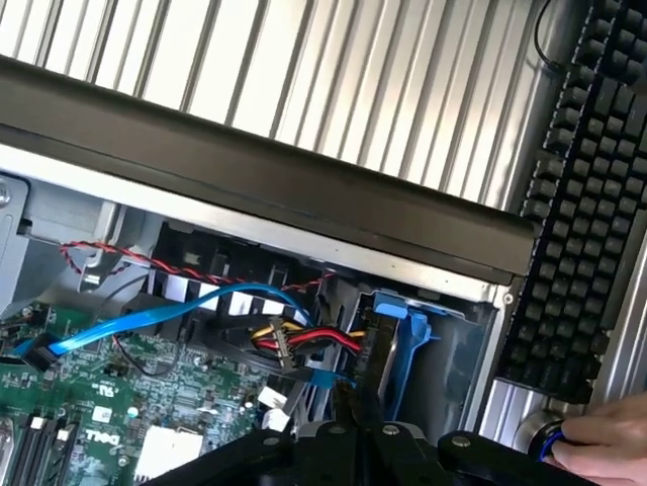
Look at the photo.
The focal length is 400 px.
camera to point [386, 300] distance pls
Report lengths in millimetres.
Around 202 mm.
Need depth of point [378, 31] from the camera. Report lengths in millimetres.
360 mm or so.
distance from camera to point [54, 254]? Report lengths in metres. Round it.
Roughly 0.26 m.
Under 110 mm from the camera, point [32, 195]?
no
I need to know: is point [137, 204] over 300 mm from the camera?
no
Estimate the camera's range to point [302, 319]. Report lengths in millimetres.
Roughly 253 mm.
